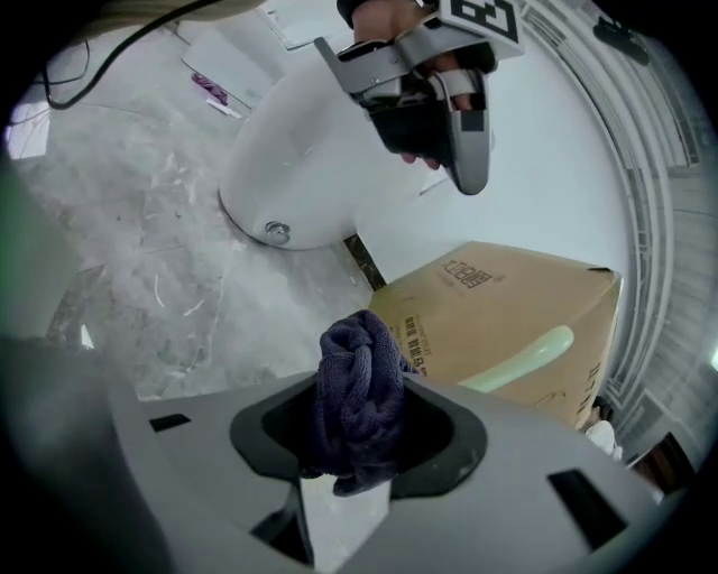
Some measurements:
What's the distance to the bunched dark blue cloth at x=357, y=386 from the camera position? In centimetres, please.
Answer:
8.1
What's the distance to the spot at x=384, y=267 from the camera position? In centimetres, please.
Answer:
97.9
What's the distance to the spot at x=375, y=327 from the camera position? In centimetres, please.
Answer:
10.6
